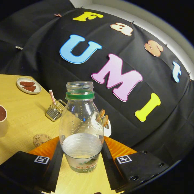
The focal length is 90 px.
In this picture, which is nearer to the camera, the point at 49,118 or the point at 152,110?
the point at 49,118

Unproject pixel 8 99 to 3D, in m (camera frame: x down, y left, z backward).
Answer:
(0.007, 0.474, -0.297)

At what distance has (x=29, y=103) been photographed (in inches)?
16.26

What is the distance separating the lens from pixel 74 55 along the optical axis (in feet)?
2.128

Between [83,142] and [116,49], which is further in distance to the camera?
[116,49]

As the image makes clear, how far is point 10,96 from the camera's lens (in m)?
0.328

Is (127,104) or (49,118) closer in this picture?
(49,118)

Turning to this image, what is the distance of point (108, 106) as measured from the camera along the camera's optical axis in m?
0.695

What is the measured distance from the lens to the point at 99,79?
668mm

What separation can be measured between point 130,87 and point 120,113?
0.811ft

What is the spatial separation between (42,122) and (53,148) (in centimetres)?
34.4

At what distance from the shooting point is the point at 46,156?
0.065 meters

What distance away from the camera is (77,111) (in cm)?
9.4

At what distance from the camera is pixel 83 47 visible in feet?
2.096

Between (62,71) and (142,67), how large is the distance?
0.692m

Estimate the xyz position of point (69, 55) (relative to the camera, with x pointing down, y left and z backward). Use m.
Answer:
(-0.409, 0.224, -0.649)

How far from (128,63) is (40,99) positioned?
2.513ft

